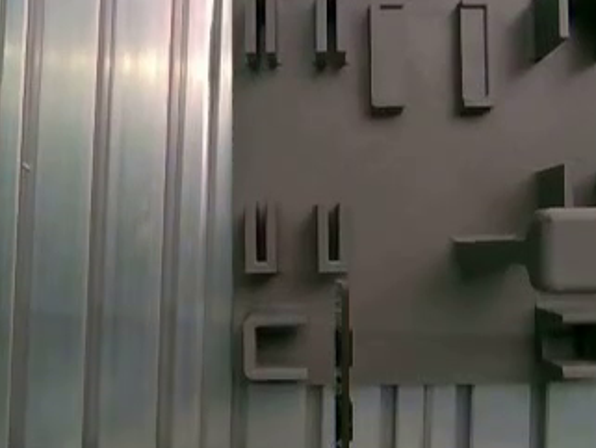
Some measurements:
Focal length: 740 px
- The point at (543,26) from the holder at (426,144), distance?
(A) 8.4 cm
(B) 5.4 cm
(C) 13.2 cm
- (A) 8.4 cm
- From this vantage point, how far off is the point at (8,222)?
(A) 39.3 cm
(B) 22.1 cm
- (A) 39.3 cm
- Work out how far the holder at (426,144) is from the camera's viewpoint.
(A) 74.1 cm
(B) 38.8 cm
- (B) 38.8 cm
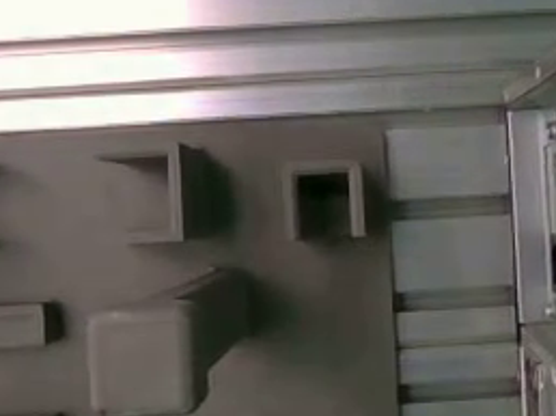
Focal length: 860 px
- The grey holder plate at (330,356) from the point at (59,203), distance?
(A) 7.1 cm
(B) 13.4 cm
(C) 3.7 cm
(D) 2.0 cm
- (B) 13.4 cm
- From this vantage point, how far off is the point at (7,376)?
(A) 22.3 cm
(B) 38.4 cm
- (B) 38.4 cm
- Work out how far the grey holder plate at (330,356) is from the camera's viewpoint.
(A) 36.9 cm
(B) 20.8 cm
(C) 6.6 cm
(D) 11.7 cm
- (A) 36.9 cm
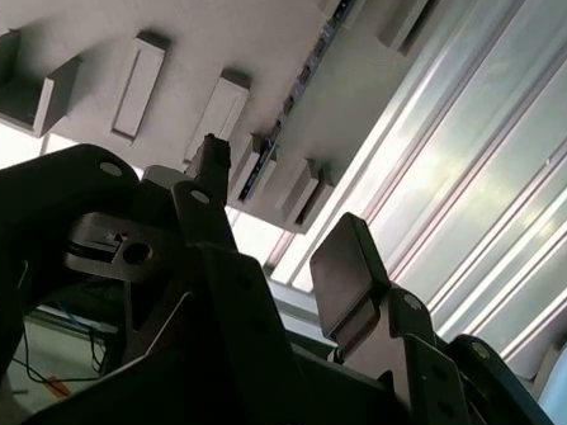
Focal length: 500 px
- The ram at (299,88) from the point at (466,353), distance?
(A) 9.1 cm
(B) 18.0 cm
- (B) 18.0 cm
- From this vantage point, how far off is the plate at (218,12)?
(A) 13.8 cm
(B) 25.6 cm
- (B) 25.6 cm
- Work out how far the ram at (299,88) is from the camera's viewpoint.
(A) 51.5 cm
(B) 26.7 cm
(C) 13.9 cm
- (B) 26.7 cm
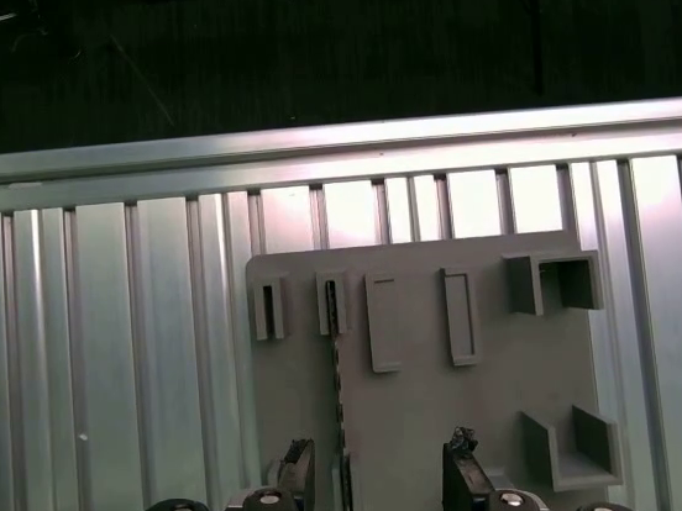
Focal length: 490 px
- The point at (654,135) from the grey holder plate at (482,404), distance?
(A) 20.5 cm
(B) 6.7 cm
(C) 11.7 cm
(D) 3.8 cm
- (A) 20.5 cm
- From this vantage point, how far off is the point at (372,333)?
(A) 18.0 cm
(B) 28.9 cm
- (B) 28.9 cm
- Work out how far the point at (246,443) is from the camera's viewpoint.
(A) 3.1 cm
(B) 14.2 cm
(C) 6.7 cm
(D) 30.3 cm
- (D) 30.3 cm
